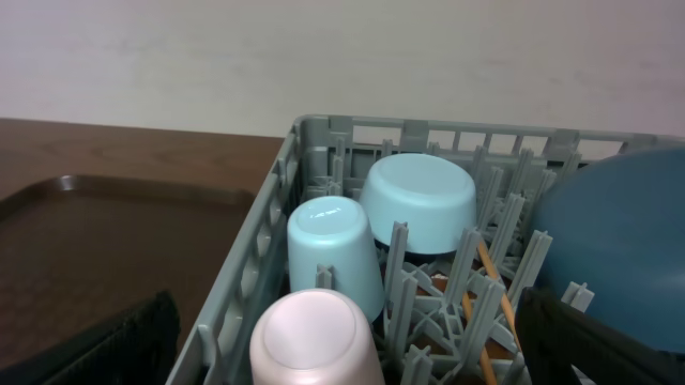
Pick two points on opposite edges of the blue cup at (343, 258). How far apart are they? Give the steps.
Physical size ≈ 6.2 cm
Edges: (289, 261), (377, 257)
Size in pixels = √((377 - 289)² + (261 - 257)²) = 88 px
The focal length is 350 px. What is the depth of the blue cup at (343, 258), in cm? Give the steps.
Depth = focal length × physical size / size in pixels = 350 × 6.2 / 88 = 24.7 cm
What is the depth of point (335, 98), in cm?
58.3
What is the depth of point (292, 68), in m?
0.56
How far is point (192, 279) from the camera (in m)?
0.32
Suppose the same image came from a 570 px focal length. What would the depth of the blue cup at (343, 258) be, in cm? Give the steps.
Depth = focal length × physical size / size in pixels = 570 × 6.2 / 88 = 40.2 cm
